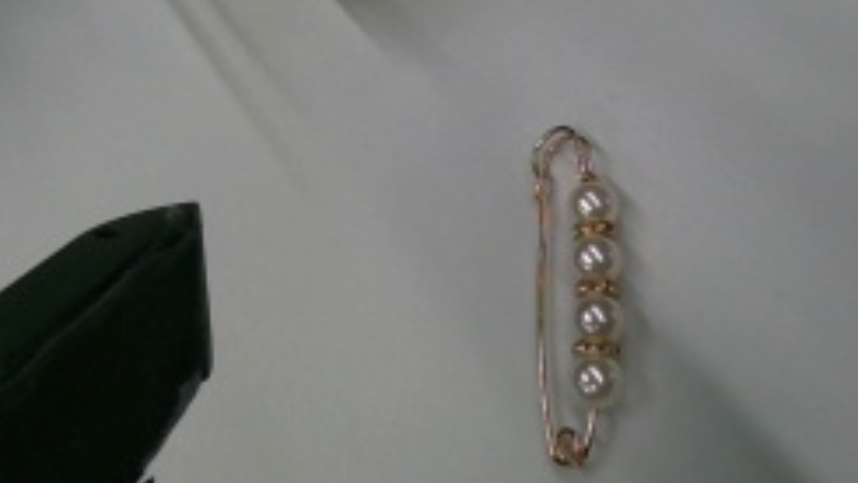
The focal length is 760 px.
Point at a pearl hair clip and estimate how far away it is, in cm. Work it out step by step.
Location: (593, 201)
Edges: (575, 130), (581, 463)
Span in pixels = √((581 - 575)² + (463 - 130)²) = 333 px
Physical span ≈ 7.5 cm
Depth = focal length · physical span / span in pixels = 760 · 7.5 / 333 = 17.1 cm
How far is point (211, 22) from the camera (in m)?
0.240
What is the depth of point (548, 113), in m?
0.193
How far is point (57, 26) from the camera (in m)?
0.260
